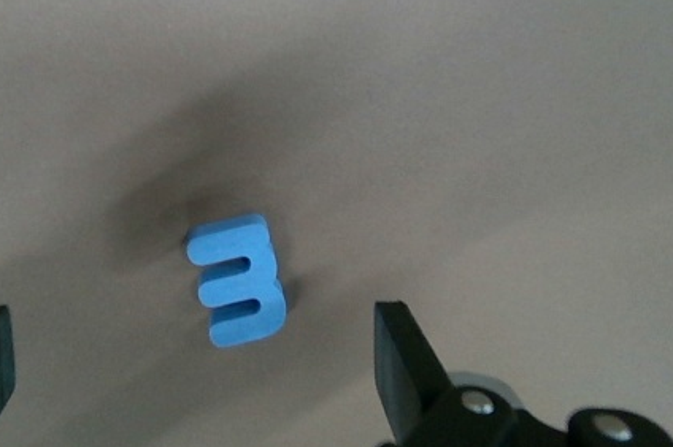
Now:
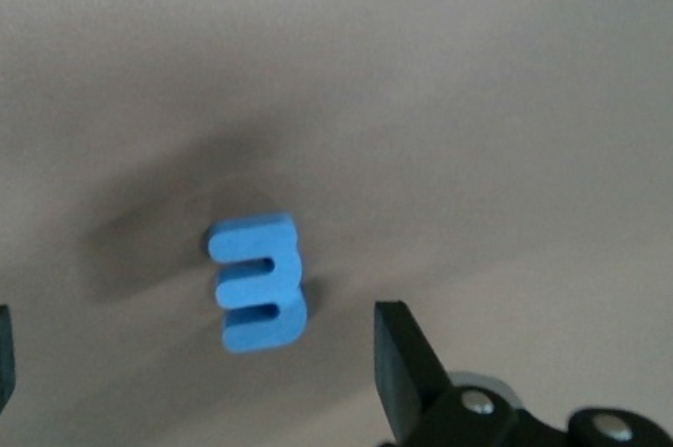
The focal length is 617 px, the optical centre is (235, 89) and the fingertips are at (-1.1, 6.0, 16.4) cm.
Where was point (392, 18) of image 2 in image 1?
[339, 22]
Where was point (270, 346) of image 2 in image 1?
[255, 339]
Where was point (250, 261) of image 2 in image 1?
[228, 261]
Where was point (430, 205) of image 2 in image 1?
[395, 195]
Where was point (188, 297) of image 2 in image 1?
[176, 298]
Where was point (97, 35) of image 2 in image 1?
[67, 61]
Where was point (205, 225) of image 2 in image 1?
[184, 231]
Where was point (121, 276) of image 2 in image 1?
[112, 282]
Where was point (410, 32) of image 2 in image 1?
[357, 34]
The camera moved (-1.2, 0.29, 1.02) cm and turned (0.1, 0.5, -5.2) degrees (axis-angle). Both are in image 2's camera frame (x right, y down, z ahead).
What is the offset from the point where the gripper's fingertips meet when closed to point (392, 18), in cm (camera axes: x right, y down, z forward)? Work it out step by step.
In image 1: (339, 22)
Lens distortion: small
Corrected for the turn = (339, 22) rotated by (-0.1, -0.5, 5.2) degrees = (339, 33)
Shift in x = 339 − 392 = -53 px
Pixels from centre = 339 − 235 = 104 px
Depth = (focal length × move right − pixels from centre × move ahead) / shift = (617 × (-1.2) − 104 × 1.02) / (-53) = (-740.4 − 106.08) / (-53) = -846.48 / (-53) = 16.0 cm
Right of the camera = (x − centre x) × depth / focal length = (392 − 235) × 16.0 / 617 = 4.1 cm
Down from the camera = (y − centre y) × depth / focal length = (18 − 89) × 16.0 / 617 = -1.8 cm
Offset = (right, down, depth) − fingertips = (4.1, -1.8, 16.0) − (-1.1, 6.0, 16.4) = (5.2, -7.8, -0.4) cm
Between the fingers? no
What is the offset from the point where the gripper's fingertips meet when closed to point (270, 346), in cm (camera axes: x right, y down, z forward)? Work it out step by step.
In image 1: (255, 339)
Lens distortion: small
Corrected for the turn = (255, 339) rotated by (-0.1, -0.5, 5.2) degrees = (227, 341)
Shift in x = 227 − 270 = -43 px
Pixels from centre = 227 − 235 = -8 px
Depth = (focal length × move right − pixels from centre × move ahead) / shift = (617 × (-1.2) − (-8) × 1.02) / (-43) = (-740.4 − (-8.16)) / (-43) = -732.24 / (-43) = 17.0 cm
Right of the camera = (x − centre x) × depth / focal length = (270 − 235) × 17.0 / 617 = 1.0 cm
Down from the camera = (y − centre y) × depth / focal length = (346 − 89) × 17.0 / 617 = 7.1 cm
Offset = (right, down, depth) − fingertips = (1.0, 7.1, 17.0) − (-1.1, 6.0, 16.4) = (2.1, 1.1, 0.6) cm
Between the fingers? maybe
